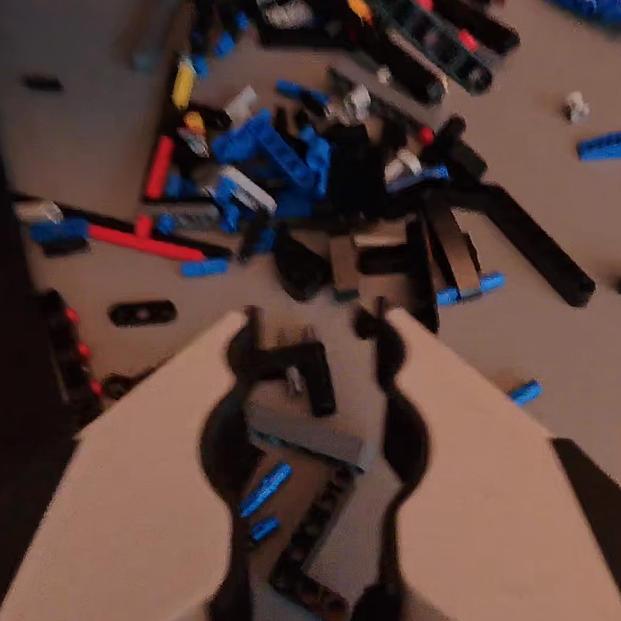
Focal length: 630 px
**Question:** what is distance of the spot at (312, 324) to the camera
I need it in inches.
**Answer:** roughly 8.4 inches

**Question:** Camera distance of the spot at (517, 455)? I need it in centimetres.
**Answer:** roughly 8.9 centimetres

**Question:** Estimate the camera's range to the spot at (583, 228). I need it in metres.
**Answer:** roughly 0.225 metres

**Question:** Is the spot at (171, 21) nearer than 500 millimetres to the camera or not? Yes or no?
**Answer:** yes

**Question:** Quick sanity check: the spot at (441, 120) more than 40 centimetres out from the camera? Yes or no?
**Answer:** no

